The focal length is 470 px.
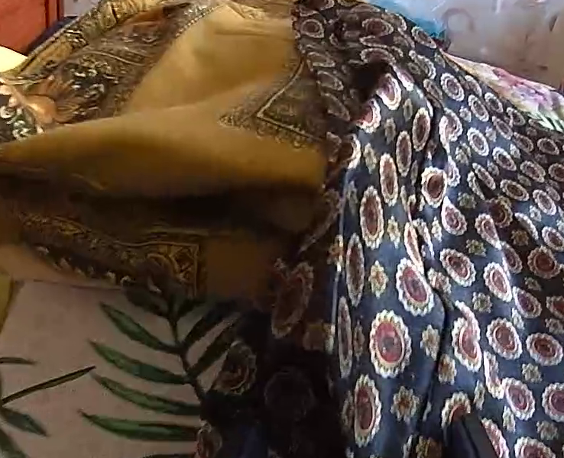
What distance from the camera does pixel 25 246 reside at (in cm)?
14.9

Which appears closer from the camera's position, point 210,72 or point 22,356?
point 22,356

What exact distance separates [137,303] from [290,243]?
6.0 cm

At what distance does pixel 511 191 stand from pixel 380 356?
0.149m

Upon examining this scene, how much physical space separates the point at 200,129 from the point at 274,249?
4.1 centimetres

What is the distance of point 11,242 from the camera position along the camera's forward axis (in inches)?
5.86

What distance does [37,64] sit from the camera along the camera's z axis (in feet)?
0.647

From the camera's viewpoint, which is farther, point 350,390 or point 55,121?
point 55,121

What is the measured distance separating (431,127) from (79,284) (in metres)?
0.136

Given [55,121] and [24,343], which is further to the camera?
[55,121]

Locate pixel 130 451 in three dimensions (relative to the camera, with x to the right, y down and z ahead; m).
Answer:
(-0.044, 0.059, 0.115)

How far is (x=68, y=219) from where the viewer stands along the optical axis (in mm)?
140

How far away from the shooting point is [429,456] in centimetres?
9.7

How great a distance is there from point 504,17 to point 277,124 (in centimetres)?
205.1

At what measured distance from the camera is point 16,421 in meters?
0.116

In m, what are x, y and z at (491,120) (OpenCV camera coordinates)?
(0.115, -0.066, 0.245)

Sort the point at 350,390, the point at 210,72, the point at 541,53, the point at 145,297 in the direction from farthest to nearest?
the point at 541,53, the point at 210,72, the point at 145,297, the point at 350,390

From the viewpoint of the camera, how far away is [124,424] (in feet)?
0.398

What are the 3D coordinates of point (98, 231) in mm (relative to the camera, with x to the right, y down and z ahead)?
(-57, -1, 140)

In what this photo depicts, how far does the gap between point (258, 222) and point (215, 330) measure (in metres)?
0.040

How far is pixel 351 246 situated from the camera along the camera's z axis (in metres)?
0.105

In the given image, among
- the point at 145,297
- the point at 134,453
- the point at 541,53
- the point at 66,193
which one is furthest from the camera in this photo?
the point at 541,53

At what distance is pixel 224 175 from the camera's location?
0.406 ft
